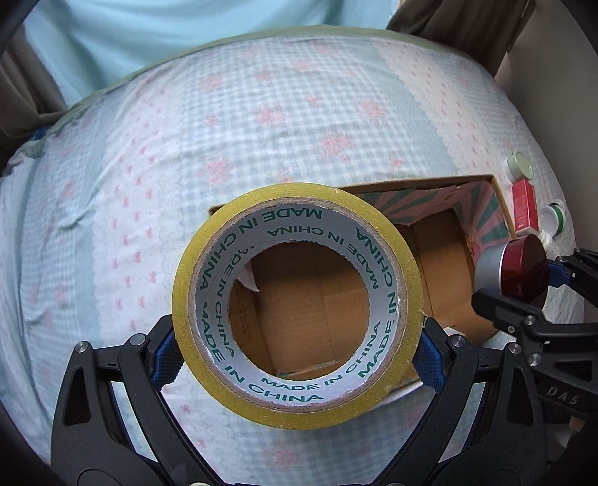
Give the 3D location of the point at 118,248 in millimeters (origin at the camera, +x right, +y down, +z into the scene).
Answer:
(-253, 28, 249)

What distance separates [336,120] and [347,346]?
0.994 feet

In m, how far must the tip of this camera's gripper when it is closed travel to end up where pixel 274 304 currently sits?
0.119

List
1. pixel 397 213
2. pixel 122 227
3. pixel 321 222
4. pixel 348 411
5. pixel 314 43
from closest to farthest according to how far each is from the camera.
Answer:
pixel 348 411 → pixel 321 222 → pixel 397 213 → pixel 122 227 → pixel 314 43

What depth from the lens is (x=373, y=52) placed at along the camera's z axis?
378 mm

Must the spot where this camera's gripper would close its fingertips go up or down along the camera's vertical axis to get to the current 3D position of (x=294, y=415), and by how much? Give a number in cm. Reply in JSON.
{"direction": "down", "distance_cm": 2.9}

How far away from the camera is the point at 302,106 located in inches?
12.61

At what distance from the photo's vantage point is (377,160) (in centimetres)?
29.6

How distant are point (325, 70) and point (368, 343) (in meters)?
0.430

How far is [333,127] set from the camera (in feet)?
1.013

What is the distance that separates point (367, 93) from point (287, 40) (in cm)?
23.1

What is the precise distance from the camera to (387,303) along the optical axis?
85 mm

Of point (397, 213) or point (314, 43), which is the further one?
point (314, 43)

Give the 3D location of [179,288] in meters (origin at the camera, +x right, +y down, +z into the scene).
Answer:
(-0.045, 0.023, 0.077)

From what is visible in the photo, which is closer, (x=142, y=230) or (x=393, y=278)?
(x=393, y=278)

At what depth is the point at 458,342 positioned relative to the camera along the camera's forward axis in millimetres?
63

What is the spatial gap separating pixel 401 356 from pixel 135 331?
0.991ft

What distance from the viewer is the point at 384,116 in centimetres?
32.1

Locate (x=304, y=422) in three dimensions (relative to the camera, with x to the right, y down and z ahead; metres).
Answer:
(0.002, 0.067, 0.059)

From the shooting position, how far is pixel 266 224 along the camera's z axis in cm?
9.1

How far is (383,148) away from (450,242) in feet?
0.536

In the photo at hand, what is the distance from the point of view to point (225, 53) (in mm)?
362

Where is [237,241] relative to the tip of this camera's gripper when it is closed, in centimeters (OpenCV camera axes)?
(-2.4, -3.0, -4.1)

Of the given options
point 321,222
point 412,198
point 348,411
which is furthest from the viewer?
point 412,198

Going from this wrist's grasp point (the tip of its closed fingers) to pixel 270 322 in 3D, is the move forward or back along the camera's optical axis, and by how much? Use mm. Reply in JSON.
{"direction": "forward", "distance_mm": 101}

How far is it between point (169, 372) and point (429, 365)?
9.8cm

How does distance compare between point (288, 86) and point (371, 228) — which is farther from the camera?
point (288, 86)
